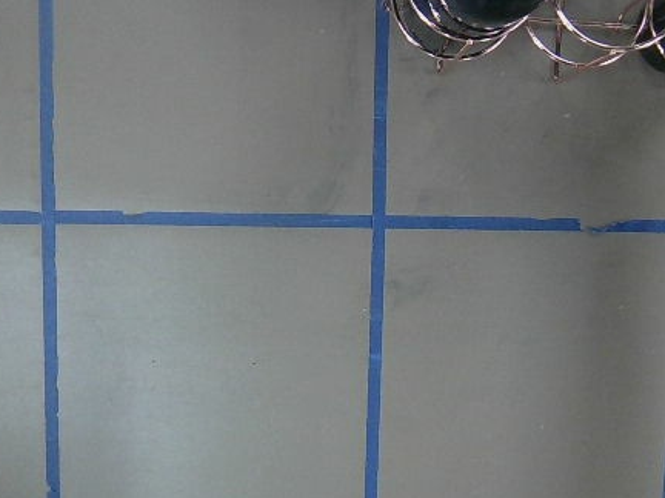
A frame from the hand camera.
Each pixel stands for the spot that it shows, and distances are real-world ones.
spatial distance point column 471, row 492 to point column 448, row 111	29 centimetres.
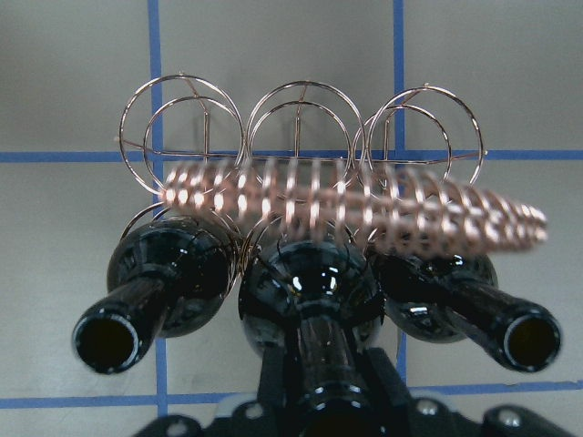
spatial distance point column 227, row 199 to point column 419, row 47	29 centimetres.
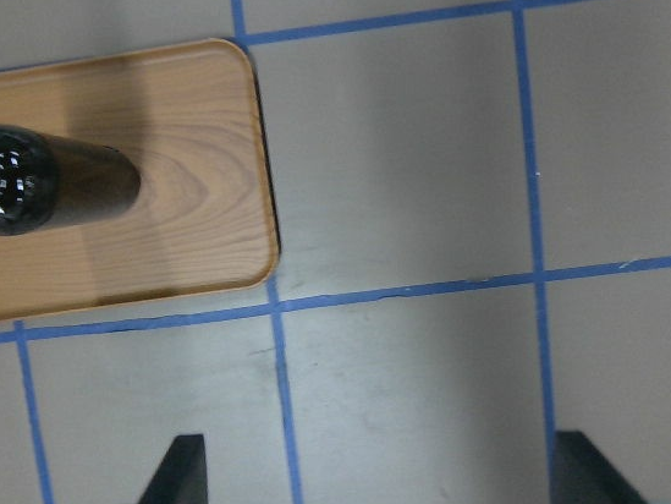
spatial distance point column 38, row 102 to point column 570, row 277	50 centimetres.
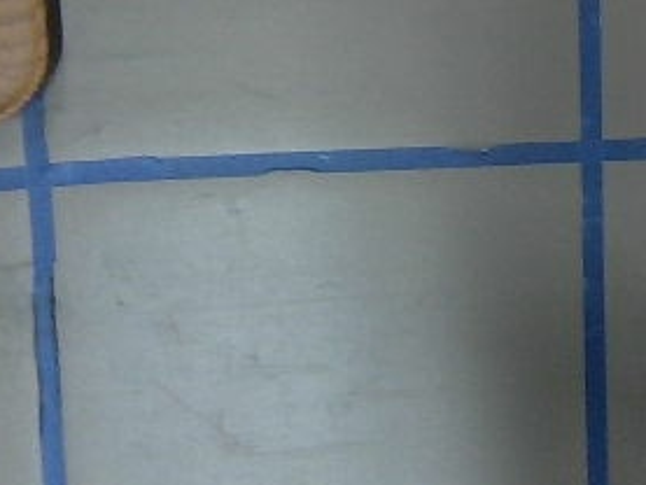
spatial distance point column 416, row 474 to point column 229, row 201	15 centimetres.
